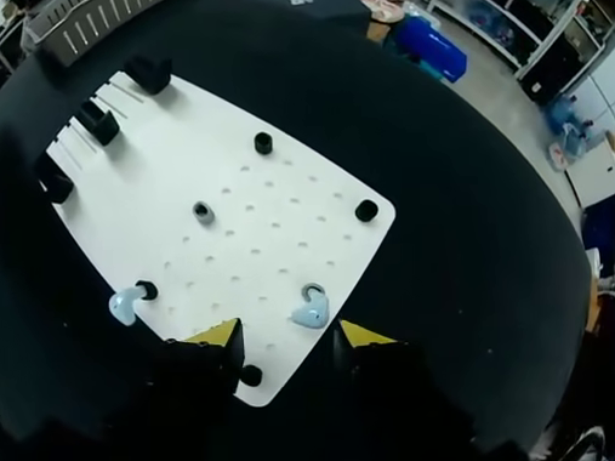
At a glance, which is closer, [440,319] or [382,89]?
[440,319]

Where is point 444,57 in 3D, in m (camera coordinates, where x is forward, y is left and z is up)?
(0.806, -0.612, 0.739)

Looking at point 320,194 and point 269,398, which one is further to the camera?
point 320,194

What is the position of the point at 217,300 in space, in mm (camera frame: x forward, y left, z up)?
(139, 52, -41)

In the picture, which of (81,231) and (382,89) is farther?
(382,89)

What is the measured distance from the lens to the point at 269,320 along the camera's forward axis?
14.0cm

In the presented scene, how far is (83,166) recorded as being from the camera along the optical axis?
146 mm

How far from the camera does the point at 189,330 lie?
13.2cm

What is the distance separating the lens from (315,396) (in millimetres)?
138

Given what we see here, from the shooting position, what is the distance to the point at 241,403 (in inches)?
5.14

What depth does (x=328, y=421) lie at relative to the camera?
134 millimetres

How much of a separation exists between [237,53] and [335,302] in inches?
9.35

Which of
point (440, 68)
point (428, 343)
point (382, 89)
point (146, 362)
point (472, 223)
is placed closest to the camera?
point (146, 362)

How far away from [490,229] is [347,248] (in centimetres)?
14.1

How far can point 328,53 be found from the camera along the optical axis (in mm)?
213

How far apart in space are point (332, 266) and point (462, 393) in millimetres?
157

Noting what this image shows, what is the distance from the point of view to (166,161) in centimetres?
15.6

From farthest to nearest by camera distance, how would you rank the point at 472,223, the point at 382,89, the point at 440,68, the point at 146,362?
1. the point at 440,68
2. the point at 382,89
3. the point at 472,223
4. the point at 146,362

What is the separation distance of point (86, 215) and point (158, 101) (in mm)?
111

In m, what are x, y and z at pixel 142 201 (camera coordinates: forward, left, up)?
(0.147, 0.111, 0.019)

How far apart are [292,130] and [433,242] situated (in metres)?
0.13

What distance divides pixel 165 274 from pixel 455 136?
0.877ft

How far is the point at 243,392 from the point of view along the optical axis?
127 mm
